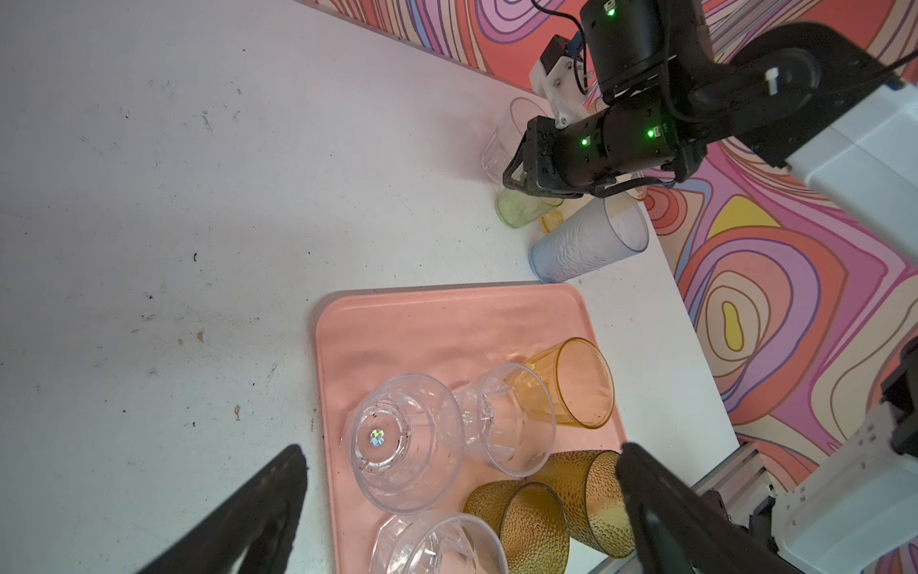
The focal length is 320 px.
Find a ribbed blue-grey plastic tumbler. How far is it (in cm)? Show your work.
Pixel: (604, 234)
Edges: (577, 212), (598, 268)
Size in the image = √((598 - 577)² + (268 - 212)²) = 60 px
Real size ≈ 7.0 cm
Distance from the camera = focal length × real size / size in the image = 320 × 7.0 / 60 = 37.3 cm
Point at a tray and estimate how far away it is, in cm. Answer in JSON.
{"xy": [447, 336], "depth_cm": 36.3}
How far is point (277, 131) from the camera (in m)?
0.346
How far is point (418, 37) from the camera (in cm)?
54.0
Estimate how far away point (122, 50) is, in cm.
29.6
